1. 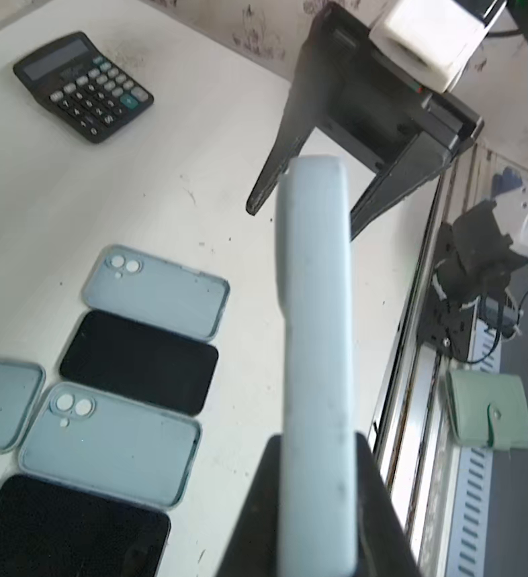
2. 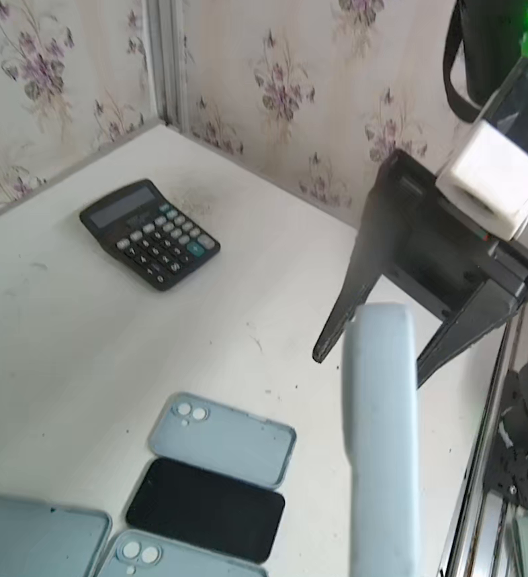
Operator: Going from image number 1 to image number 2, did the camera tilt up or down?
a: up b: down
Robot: a
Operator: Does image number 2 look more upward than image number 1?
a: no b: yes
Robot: b
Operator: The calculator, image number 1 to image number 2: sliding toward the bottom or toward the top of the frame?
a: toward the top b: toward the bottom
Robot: b
